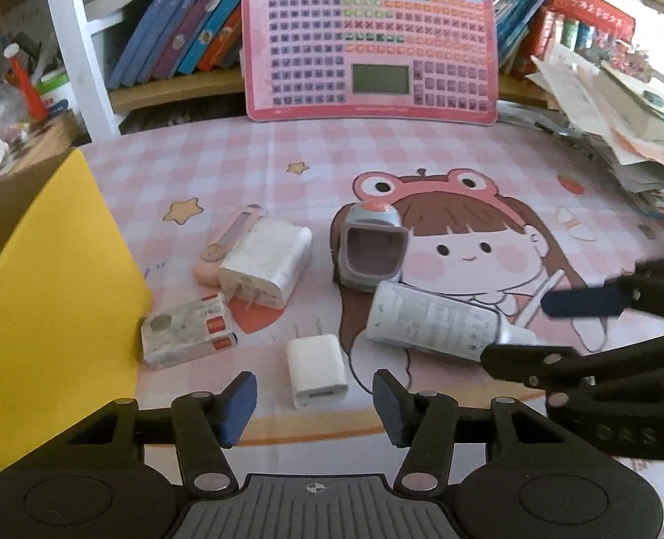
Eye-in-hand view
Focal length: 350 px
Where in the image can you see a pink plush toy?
pink plush toy not found

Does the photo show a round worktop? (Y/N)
N

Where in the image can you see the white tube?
(435,321)

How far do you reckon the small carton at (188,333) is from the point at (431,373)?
13.9 cm

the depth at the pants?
not found

